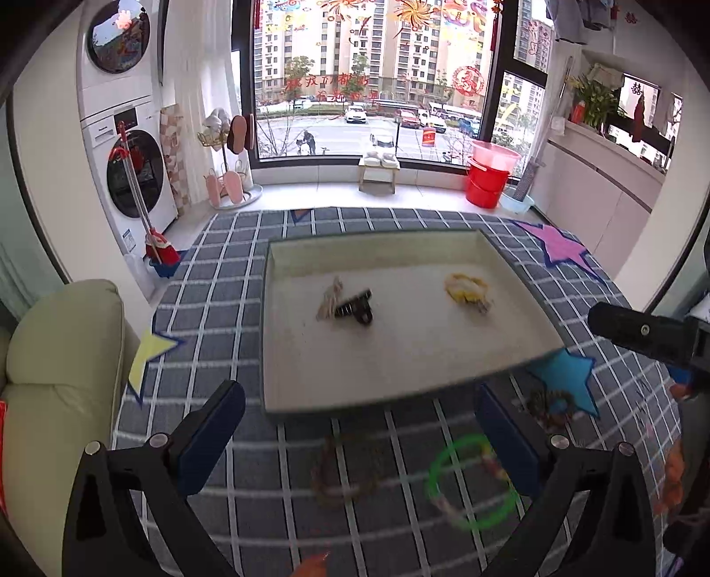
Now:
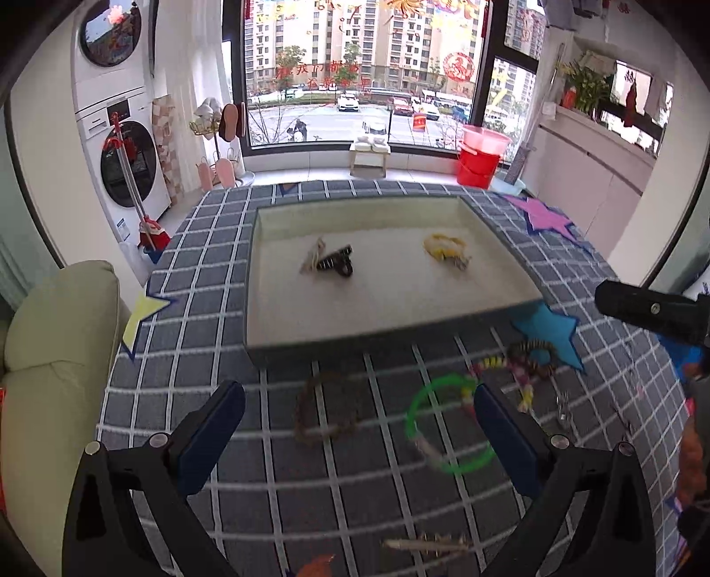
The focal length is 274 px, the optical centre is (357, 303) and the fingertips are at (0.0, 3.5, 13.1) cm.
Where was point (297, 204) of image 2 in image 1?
[312, 239]
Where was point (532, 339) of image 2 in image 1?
[551, 389]
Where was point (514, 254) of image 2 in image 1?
[533, 292]
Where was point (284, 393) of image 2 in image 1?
[304, 452]
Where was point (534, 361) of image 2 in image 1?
[552, 414]
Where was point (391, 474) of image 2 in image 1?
[411, 531]
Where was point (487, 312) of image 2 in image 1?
[511, 367]
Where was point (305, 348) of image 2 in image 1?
[327, 411]
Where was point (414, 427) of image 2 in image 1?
[436, 488]
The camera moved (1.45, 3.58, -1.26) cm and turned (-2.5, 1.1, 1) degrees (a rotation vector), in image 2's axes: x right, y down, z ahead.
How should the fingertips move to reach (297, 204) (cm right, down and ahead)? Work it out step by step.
Match in image 1: (312, 239)
Lens distortion: too large to triangulate
Estimated depth ≈ 32.5 cm
Right of the camera ≈ -7.6 cm
Down from the camera ≈ -12.5 cm
Offset = (right, down, depth) - fingertips = (-7.6, -12.5, 32.5) - (0.0, 3.5, 13.1) = (-7.6, -16.0, 19.4) cm
Is that point where the fingertips would close? no
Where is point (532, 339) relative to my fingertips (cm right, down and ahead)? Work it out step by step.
Match in image 1: (551, 389)
Lens distortion: too large to triangulate
Estimated depth ≈ 22.6 cm
Right of the camera ≈ 17.0 cm
Down from the camera ≈ 3.5 cm
Offset = (right, down, depth) - fingertips = (17.0, 3.5, 22.6) - (0.0, 3.5, 13.1) = (17.0, 0.0, 9.5) cm
Is that point where the fingertips would close? no
